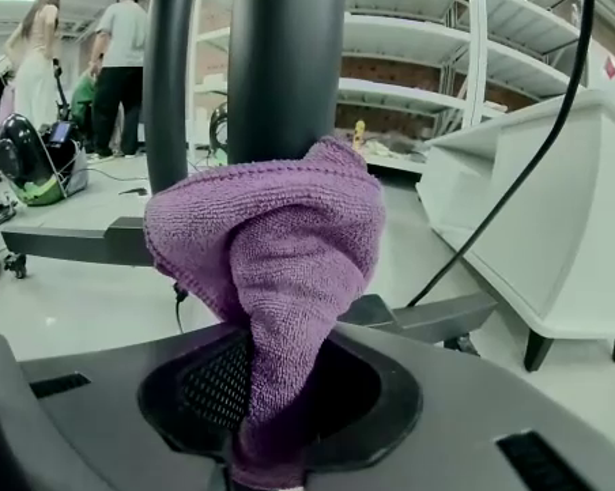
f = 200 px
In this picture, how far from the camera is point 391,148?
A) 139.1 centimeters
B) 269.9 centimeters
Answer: A
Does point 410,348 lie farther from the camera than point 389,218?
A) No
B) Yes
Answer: A
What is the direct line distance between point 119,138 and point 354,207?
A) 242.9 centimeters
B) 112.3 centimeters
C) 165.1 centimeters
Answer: A
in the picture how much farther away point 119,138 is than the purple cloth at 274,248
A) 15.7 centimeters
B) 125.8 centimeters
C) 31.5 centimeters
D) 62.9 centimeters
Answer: B
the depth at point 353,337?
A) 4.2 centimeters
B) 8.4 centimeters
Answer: B
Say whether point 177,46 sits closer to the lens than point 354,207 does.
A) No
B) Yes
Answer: A
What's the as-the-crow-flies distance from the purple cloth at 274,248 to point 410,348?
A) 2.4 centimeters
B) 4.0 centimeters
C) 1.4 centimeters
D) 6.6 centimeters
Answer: D
